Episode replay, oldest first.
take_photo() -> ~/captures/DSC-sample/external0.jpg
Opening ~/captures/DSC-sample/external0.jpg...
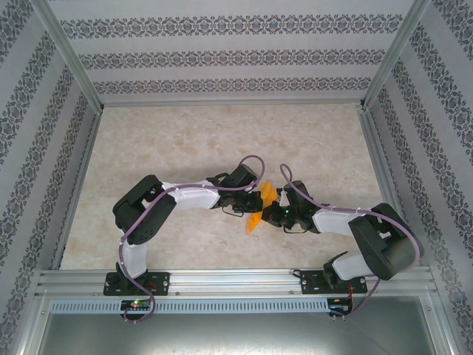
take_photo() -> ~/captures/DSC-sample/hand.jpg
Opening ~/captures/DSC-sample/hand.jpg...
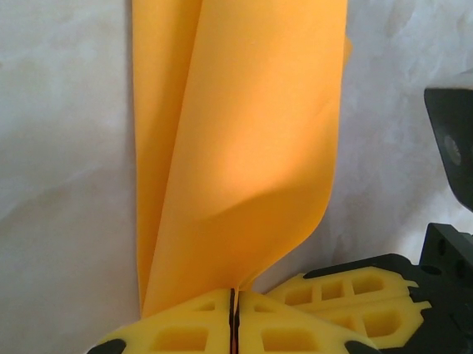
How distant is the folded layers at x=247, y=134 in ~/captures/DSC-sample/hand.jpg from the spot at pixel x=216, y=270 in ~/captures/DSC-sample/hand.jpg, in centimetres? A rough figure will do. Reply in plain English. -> They're about 4 cm apart.
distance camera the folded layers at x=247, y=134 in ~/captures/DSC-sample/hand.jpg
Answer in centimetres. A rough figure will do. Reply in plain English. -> Maybe 8 cm.
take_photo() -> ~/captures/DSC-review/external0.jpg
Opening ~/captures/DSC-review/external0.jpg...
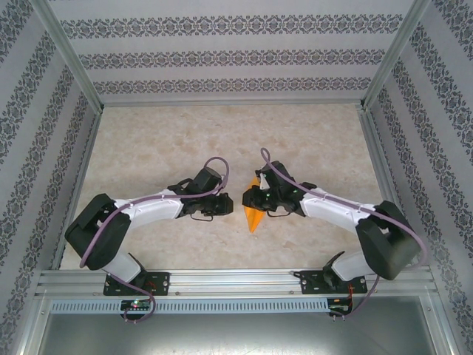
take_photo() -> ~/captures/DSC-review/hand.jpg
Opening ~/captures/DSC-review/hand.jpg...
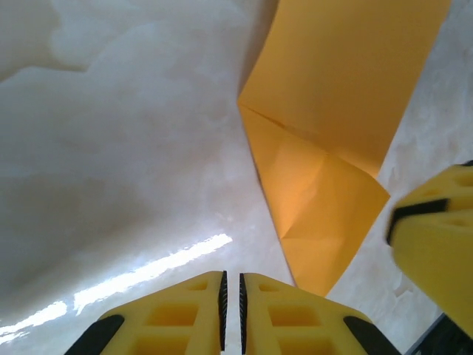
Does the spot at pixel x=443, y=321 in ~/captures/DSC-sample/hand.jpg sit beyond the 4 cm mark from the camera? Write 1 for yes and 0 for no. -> 1
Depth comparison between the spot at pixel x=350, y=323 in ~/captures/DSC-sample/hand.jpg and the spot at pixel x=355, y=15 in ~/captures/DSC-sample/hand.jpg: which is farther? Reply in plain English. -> It would be the spot at pixel x=355, y=15 in ~/captures/DSC-sample/hand.jpg.
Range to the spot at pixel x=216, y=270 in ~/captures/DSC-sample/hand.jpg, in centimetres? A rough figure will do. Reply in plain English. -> Estimated at 9 cm.
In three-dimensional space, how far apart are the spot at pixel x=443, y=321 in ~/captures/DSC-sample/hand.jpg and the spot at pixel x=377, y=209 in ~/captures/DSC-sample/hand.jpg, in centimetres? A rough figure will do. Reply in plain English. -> Just about 9 cm.
